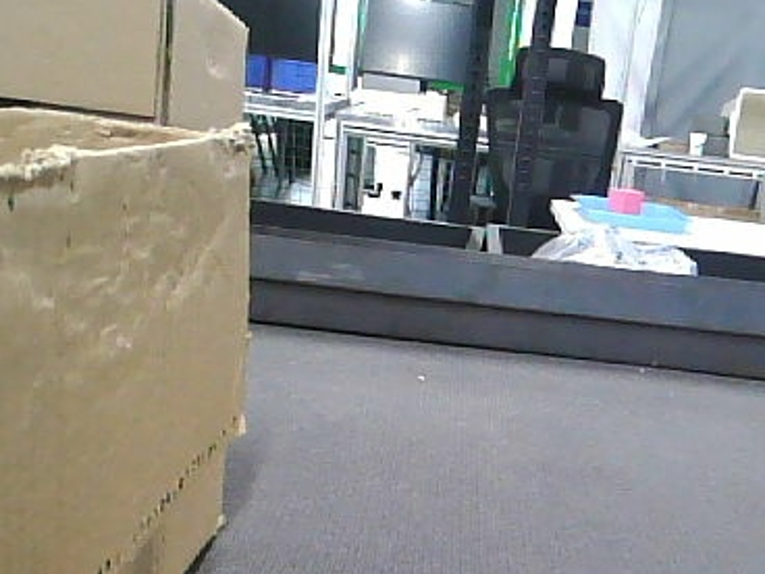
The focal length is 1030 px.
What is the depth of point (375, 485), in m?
0.59
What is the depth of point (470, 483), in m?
0.61
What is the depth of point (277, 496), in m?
0.56
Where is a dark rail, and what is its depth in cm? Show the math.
Position in the image: (674, 319)
Edges: (686, 368), (696, 277)
Size in the image = √((696 − 686)² + (368 − 277)²) = 92 px
Real size ≈ 8.0 cm
Distance from the camera = focal length × real size / size in the image = 1030 × 8.0 / 92 = 89.6 cm
